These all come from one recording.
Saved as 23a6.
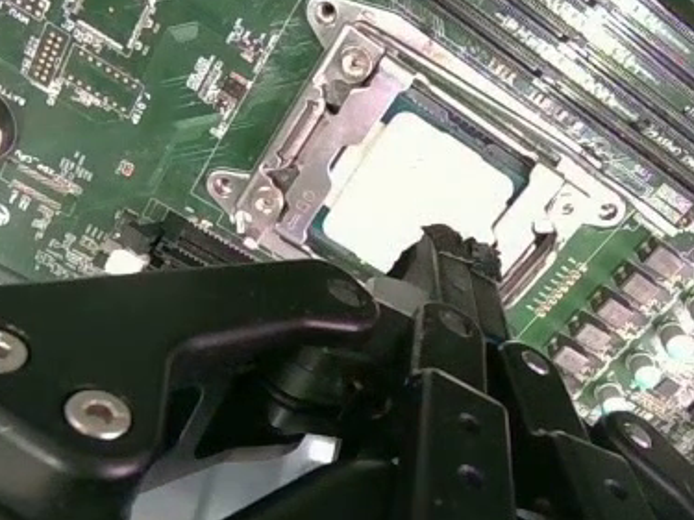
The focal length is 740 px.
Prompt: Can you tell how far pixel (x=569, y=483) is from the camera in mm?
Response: As far as I can tell, pixel (x=569, y=483) is 89 mm from the camera.

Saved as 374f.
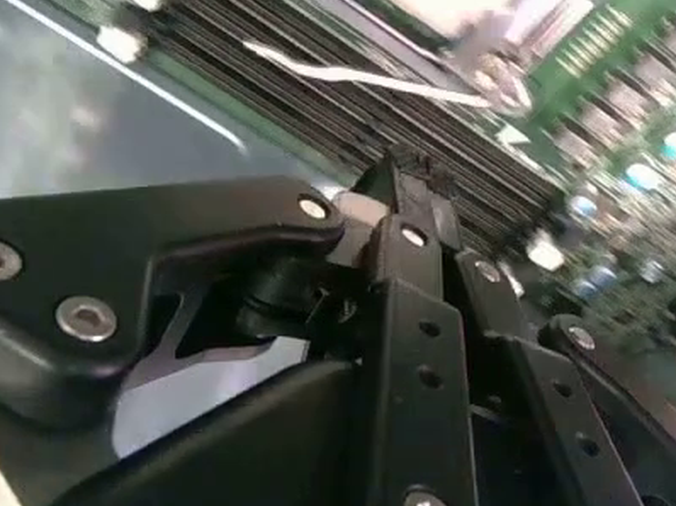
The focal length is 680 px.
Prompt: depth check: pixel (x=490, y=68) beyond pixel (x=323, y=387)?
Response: Yep.

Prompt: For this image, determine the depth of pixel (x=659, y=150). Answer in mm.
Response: Pixel (x=659, y=150) lies at roughly 201 mm from the camera.

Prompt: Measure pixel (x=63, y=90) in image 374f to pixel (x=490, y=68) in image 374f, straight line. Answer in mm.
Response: The Euclidean distance from pixel (x=63, y=90) in image 374f to pixel (x=490, y=68) in image 374f measures 131 mm.

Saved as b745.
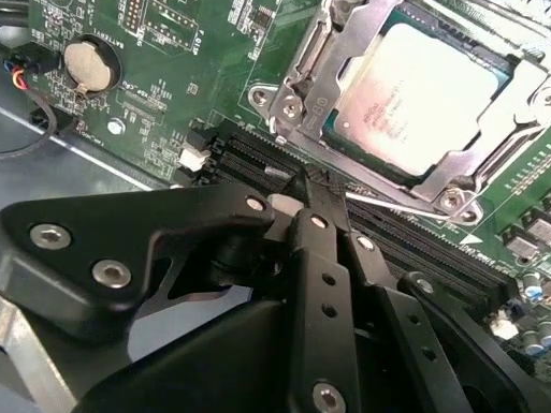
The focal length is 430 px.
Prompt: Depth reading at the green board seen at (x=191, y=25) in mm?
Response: The camera is separated from the green board seen at (x=191, y=25) by 154 mm.

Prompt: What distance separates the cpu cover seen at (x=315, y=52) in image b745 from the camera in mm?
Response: As far as I can tell, the cpu cover seen at (x=315, y=52) in image b745 is 141 mm from the camera.

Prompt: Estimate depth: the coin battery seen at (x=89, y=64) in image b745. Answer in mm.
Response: The camera sees the coin battery seen at (x=89, y=64) in image b745 at a depth of 168 mm.

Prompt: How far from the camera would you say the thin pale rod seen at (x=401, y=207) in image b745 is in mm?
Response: The thin pale rod seen at (x=401, y=207) in image b745 sits 170 mm from the camera.

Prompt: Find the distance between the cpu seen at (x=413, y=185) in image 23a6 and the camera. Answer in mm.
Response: The camera is separated from the cpu seen at (x=413, y=185) in image 23a6 by 200 mm.

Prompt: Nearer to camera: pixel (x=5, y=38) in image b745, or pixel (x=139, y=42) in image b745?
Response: Between pixel (x=5, y=38) in image b745 and pixel (x=139, y=42) in image b745, the one more in the foreground is pixel (x=139, y=42) in image b745.

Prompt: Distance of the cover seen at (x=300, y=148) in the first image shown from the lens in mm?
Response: The distance from the camera to the cover seen at (x=300, y=148) in the first image shown is 200 mm.

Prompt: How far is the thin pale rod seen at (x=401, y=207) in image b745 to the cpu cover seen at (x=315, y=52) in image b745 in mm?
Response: As the crow flies, the thin pale rod seen at (x=401, y=207) in image b745 to the cpu cover seen at (x=315, y=52) in image b745 is 70 mm.

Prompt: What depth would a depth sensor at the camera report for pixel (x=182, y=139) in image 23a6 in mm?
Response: Seen from the camera, pixel (x=182, y=139) in image 23a6 lies at a depth of 208 mm.

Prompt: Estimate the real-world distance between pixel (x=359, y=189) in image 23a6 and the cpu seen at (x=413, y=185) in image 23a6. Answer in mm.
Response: distance from pixel (x=359, y=189) in image 23a6 to the cpu seen at (x=413, y=185) in image 23a6 is roughly 15 mm

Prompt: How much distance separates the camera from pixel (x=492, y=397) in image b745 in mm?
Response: As far as I can tell, pixel (x=492, y=397) in image b745 is 91 mm from the camera.

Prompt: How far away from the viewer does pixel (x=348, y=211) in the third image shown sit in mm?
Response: Measured from the camera, pixel (x=348, y=211) in the third image shown is 181 mm away.

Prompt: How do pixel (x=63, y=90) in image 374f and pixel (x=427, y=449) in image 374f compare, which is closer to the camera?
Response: Between pixel (x=63, y=90) in image 374f and pixel (x=427, y=449) in image 374f, the one that comes first in depth is pixel (x=427, y=449) in image 374f.

